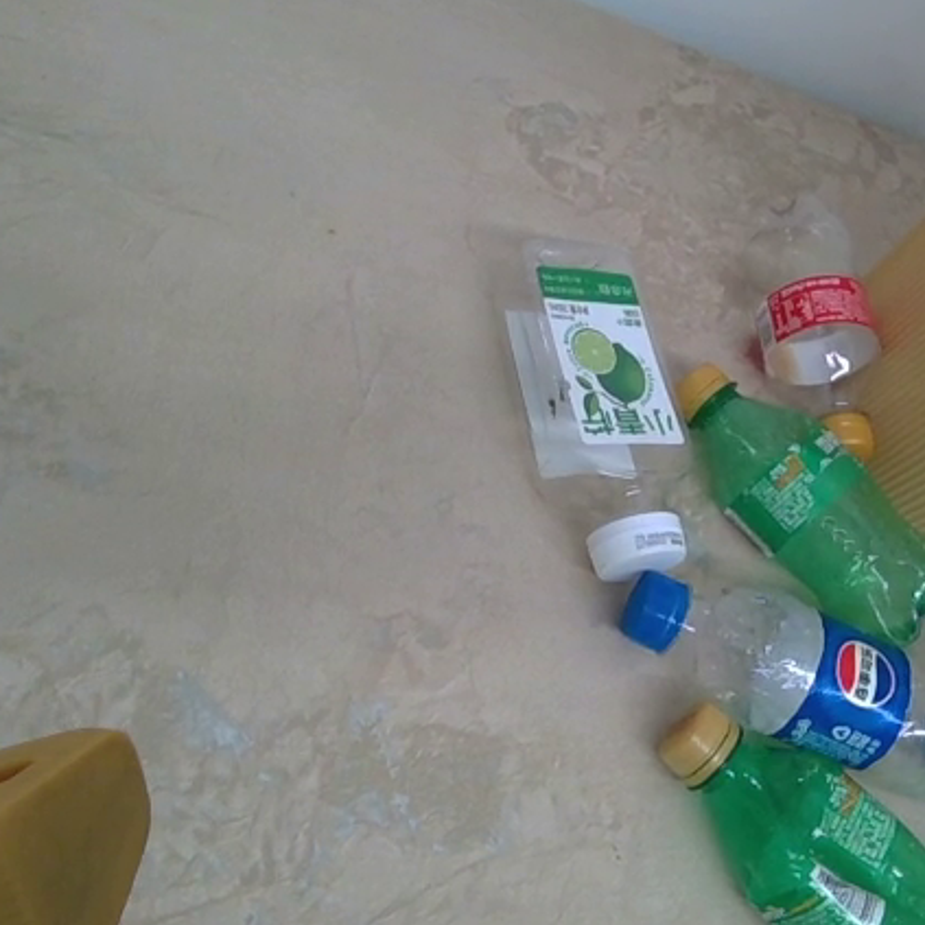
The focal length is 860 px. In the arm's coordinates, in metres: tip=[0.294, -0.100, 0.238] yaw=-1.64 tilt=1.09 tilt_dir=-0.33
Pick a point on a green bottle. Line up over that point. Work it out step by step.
Green bottle: pixel (832, 869)
Going straight down, the gripper lands at: (241, 902)
Offset right in the image ≈ 0.208 m
Offset up in the image ≈ 0.017 m
Image right, in the arm's axes = (cos(yaw), sin(yaw)) = (cos(-1.64), sin(-1.64)) = (-0.069, -0.998)
Image up, in the arm's axes = (-sin(yaw), cos(yaw)) = (0.998, -0.069)
Move = offset right × image right + offset up × image up = 0.208 × (-0.069, -0.998) + 0.017 × (0.998, -0.069) = (0.003, -0.209) m
New position = tip + move = (0.294, -0.100) + (0.003, -0.209) = (0.297, -0.309) m
Length of the move = √(0.003² + (-0.209)²) = 0.209 m
Lined up to begin with (within 0.02 m)? 0.209 ≥ 0.02, so no
